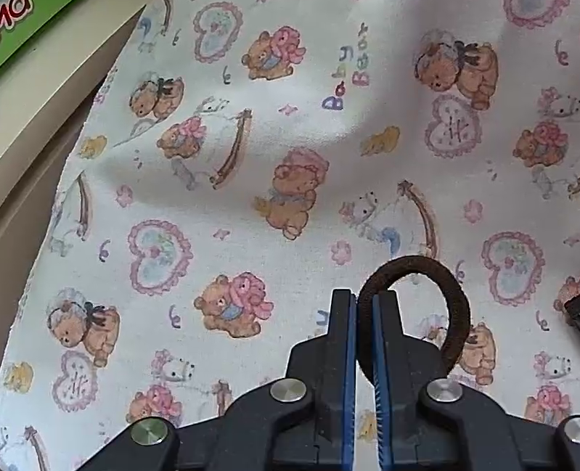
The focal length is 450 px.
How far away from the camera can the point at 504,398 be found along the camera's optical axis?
0.545ft

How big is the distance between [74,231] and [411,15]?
0.593ft

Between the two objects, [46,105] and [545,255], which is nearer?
[545,255]

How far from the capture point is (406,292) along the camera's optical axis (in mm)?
194

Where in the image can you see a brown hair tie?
(436, 297)

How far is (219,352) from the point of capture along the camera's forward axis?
0.185 meters

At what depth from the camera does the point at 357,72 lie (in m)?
0.172

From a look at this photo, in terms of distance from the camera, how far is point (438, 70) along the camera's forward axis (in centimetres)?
16.7

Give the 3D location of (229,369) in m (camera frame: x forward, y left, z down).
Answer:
(0.181, 0.026, 0.056)

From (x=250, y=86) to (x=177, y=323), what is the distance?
0.113 m

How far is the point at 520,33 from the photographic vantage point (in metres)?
0.144

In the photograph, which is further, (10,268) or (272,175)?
(10,268)

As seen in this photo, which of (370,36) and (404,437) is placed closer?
(404,437)

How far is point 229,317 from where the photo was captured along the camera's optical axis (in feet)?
0.630

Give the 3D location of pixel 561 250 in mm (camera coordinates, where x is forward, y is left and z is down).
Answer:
(185, -128, 10)

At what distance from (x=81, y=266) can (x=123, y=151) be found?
5.9 centimetres

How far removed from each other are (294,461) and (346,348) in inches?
1.16

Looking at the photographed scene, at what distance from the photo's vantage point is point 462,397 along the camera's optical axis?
71mm
